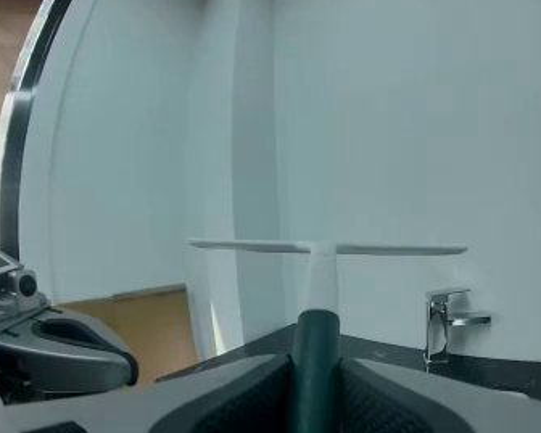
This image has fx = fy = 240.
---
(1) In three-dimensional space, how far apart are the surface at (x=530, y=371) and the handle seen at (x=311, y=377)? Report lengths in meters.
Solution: approx. 0.543 m
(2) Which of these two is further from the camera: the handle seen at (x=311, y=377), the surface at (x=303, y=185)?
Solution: the surface at (x=303, y=185)
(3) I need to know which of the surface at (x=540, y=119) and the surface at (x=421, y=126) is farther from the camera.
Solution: the surface at (x=421, y=126)
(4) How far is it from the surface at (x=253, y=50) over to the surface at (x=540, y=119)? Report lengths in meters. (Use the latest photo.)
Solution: approx. 0.902 m
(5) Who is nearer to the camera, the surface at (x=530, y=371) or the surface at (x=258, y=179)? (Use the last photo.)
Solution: the surface at (x=530, y=371)
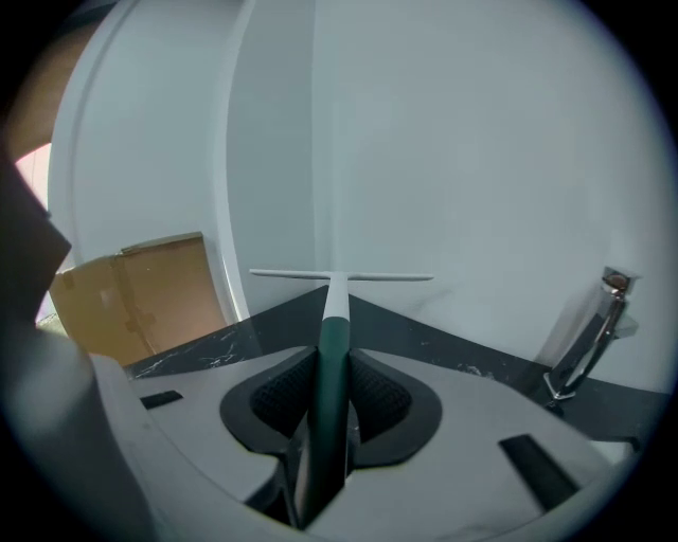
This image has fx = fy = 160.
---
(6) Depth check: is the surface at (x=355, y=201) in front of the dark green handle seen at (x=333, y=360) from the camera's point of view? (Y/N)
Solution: N
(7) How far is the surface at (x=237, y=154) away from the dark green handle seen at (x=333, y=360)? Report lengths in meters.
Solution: approx. 0.336 m
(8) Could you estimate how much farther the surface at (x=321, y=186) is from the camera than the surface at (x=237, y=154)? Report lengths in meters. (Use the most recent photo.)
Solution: approx. 0.085 m
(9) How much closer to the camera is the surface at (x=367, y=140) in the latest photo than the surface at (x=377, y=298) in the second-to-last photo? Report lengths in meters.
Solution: 0.359 m
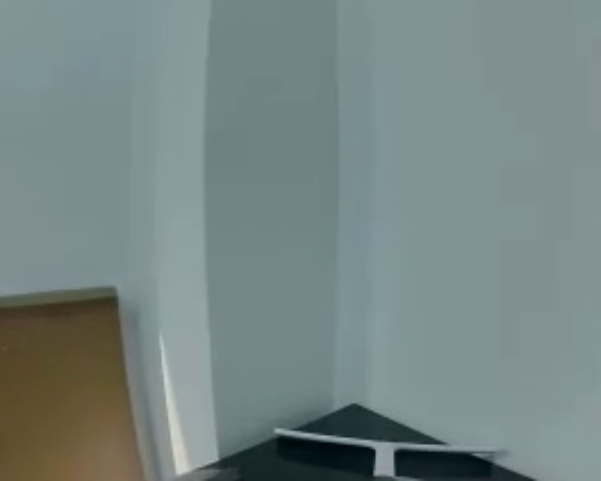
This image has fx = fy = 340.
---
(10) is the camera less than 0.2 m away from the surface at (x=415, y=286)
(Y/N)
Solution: N
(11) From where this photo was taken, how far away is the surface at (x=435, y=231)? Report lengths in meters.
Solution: approx. 0.322 m
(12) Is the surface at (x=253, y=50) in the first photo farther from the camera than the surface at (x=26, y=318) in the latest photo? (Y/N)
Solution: Y
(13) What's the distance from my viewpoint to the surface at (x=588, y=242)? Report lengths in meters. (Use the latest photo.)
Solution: approx. 0.217 m
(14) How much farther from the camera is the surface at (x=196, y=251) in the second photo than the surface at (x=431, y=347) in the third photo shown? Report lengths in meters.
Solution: 0.133 m
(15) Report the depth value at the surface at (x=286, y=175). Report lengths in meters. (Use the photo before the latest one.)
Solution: approx. 0.289 m
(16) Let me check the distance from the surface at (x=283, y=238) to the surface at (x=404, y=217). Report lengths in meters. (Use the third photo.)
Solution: approx. 0.144 m
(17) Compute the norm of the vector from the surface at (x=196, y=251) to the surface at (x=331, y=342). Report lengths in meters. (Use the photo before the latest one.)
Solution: approx. 0.626 m
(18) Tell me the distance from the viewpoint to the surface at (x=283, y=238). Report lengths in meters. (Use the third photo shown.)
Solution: approx. 0.414 m
